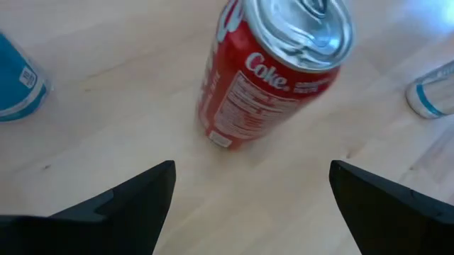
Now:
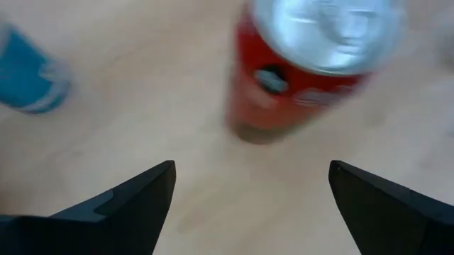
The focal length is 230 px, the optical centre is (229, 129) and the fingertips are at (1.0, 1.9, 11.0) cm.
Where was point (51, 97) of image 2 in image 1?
[25, 105]
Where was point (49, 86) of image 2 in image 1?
[26, 93]
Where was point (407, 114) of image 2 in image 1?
[375, 146]
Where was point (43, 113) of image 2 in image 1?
[12, 122]
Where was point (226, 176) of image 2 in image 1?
[206, 193]
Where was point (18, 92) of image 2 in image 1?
out of view
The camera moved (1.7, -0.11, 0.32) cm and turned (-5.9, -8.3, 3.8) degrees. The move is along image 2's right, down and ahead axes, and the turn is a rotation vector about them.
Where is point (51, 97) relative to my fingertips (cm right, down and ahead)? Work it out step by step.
In image 1: (25, 105)
Lens distortion: small
Without the rotation = (25, 105) rotated by (5.9, 8.3, -3.8) degrees = (74, 96)
Parallax in x = 74 - 51 = 23 px
Pixels from centre = 74 - 229 = -155 px
Depth = (focal length * move right - pixels from centre * move ahead) / parallax = (230 * 1.7 - (-155) * 0.32) / 23 = (391 - (-49.6)) / 23 = 440.6 / 23 = 19.2 cm
Right of the camera: about -15.0 cm
Down from the camera: about -2.8 cm
From the fingertips = (right, down, depth) - fingertips = (-15.0, -2.8, 19.2) - (1.0, 1.9, 11.0) = (-16.0, -4.7, 8.2) cm
Between the fingers? no
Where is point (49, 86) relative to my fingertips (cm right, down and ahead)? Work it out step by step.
In image 1: (26, 93)
Lens distortion: small
Without the rotation = (26, 93) rotated by (5.9, 8.3, -3.8) degrees = (74, 85)
Parallax in x = 74 - 49 = 25 px
Pixels from centre = 74 - 229 = -155 px
Depth = (focal length * move right - pixels from centre * move ahead) / parallax = (230 * 1.7 - (-155) * 0.32) / 25 = (391 - (-49.6)) / 25 = 440.6 / 25 = 17.6 cm
Right of the camera: about -13.9 cm
Down from the camera: about -3.4 cm
From the fingertips = (right, down, depth) - fingertips = (-13.9, -3.4, 17.6) - (1.0, 1.9, 11.0) = (-14.9, -5.3, 6.6) cm
Between the fingers? no
